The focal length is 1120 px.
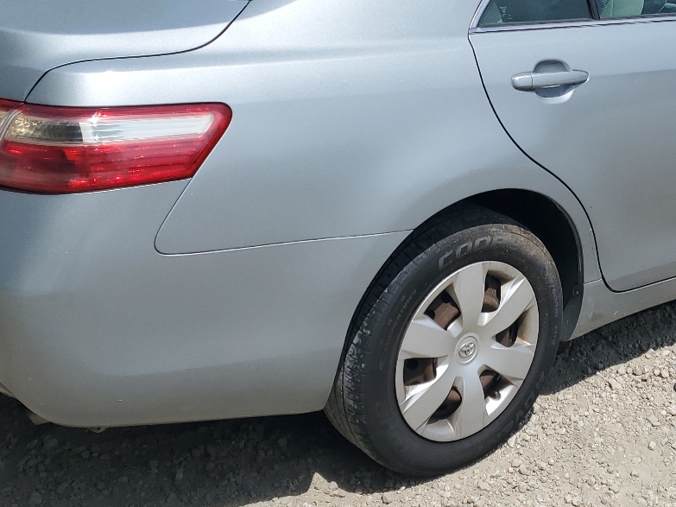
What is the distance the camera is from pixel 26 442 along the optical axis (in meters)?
3.29

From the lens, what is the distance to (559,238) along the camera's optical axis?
3.19 meters

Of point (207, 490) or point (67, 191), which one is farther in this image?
point (207, 490)

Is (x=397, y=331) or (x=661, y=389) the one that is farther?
(x=661, y=389)

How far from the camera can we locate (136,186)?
242 cm

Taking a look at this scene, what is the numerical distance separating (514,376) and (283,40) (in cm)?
116

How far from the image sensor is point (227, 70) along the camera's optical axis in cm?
249

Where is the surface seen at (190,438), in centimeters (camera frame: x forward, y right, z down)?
(334, -42, 53)

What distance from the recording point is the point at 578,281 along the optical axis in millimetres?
3234

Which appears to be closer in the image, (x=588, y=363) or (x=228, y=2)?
(x=228, y=2)

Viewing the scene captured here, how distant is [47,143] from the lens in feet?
7.88

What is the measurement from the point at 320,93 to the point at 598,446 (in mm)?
1458

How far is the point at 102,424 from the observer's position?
8.74ft

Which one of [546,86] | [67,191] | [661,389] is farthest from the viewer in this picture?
[661,389]

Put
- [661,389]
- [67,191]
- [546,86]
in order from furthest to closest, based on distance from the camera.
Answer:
[661,389]
[546,86]
[67,191]

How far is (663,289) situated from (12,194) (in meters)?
2.00

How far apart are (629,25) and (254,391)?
1.51 metres

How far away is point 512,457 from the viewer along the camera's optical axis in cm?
327

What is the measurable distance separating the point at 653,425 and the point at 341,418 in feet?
3.64

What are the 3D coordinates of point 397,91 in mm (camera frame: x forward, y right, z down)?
(2674, 143, -387)

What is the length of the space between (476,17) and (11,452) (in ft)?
5.72

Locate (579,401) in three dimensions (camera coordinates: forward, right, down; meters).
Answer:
(3.58, 0.77, 0.47)

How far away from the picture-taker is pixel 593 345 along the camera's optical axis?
155 inches
